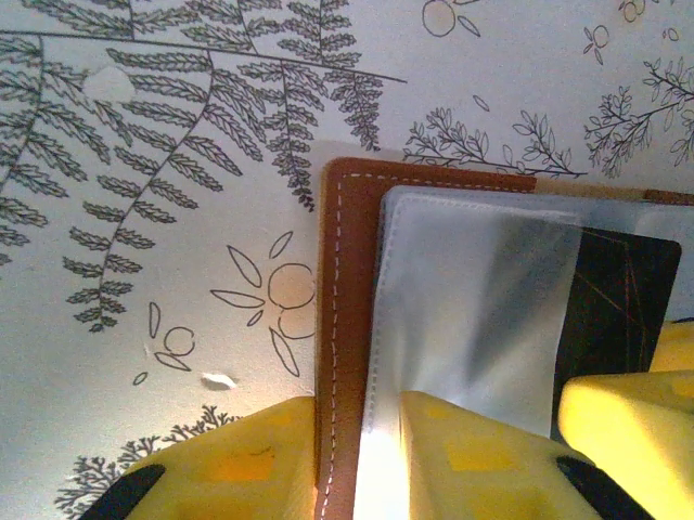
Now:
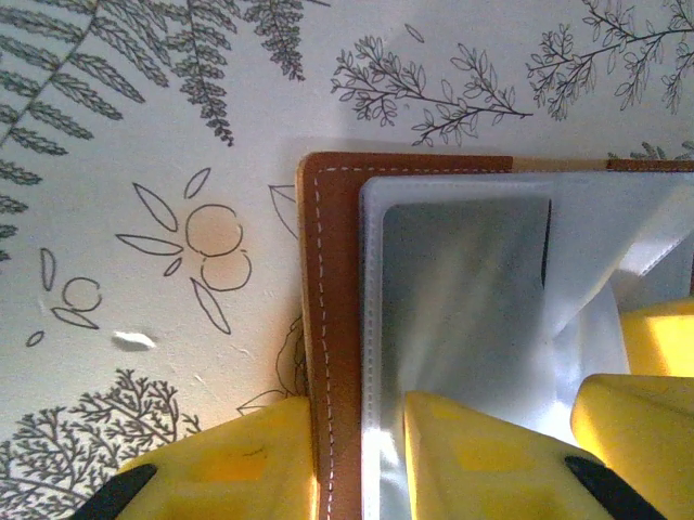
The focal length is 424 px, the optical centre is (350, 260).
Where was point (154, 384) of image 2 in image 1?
[232, 418]
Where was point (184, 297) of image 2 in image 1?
[263, 344]
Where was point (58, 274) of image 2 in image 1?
[161, 324]
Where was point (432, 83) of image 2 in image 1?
[494, 149]
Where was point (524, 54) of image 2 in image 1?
[583, 117]
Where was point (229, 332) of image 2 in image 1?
[298, 374]
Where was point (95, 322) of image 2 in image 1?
[189, 365]
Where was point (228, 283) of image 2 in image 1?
[300, 332]
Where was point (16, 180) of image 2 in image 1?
[135, 245]
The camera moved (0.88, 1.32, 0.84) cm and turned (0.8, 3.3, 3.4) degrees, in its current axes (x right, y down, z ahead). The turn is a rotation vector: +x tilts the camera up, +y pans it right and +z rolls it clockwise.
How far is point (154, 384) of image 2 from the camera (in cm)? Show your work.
Match in image 1: (232, 418)
Lens distortion: small
Without the rotation = (232, 418) rotated by (-0.8, -3.3, -3.4) degrees = (215, 435)
Parallax in x = 215 - 154 = 61 px
Pixels from centre = 215 - 350 = -135 px
Depth = (focal length * move right - pixels from centre * move ahead) / parallax = (424 * 0.88 - (-135) * 0.84) / 61 = (373.12 - (-113.4)) / 61 = 486.52 / 61 = 8.0 cm
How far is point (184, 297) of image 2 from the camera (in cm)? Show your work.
Match in image 1: (263, 344)
Lens distortion: small
Without the rotation = (263, 344) rotated by (-0.8, -3.3, -3.4) degrees = (242, 357)
Parallax in y = 357 - 297 = 60 px
Pixels from centre = 357 - 260 = 97 px
Depth = (focal length * move down - pixels from centre * move ahead) / parallax = (424 * 1.32 - 97 * 0.84) / 60 = (559.68 - 81.48) / 60 = 478.2 / 60 = 8.0 cm
